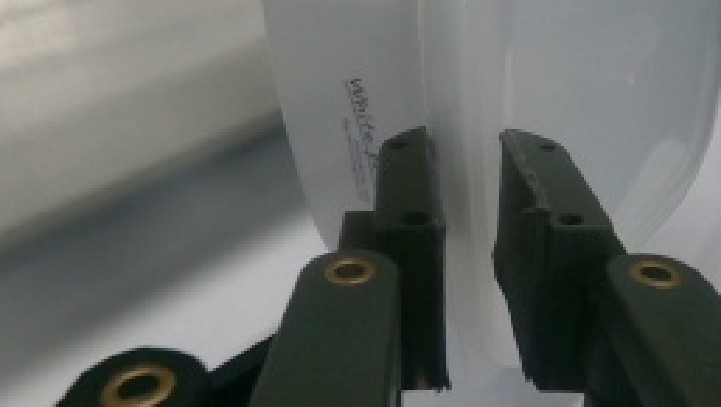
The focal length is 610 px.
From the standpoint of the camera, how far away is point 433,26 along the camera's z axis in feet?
0.35

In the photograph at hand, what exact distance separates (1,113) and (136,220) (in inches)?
2.40

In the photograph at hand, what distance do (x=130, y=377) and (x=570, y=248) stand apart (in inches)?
2.12

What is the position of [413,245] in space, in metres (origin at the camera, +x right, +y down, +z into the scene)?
(0.007, 0.006, 0.082)

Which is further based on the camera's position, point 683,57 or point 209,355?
point 209,355

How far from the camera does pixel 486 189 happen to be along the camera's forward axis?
0.385 ft

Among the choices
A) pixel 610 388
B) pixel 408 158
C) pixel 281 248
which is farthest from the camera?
pixel 281 248

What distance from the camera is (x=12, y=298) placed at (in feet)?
0.68

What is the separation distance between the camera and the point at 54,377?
0.633ft

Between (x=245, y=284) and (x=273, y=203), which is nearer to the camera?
(x=245, y=284)

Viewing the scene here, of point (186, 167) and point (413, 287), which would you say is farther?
point (186, 167)

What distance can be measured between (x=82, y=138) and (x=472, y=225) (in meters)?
0.17

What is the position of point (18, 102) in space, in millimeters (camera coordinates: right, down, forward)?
(-124, -37, 237)

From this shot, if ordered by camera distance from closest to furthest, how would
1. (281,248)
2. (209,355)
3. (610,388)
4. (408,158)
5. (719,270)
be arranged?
(610,388), (408,158), (209,355), (281,248), (719,270)

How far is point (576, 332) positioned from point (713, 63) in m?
0.13

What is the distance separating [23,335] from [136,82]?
10.4cm

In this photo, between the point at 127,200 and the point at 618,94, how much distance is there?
0.17 m

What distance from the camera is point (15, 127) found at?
0.752 feet

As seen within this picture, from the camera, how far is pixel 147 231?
0.23 meters

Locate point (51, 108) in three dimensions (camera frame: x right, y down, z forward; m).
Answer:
(-0.113, -0.035, 0.238)

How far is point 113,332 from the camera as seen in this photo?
0.20 metres

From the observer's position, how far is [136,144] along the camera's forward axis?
233 millimetres

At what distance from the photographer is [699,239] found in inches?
10.65
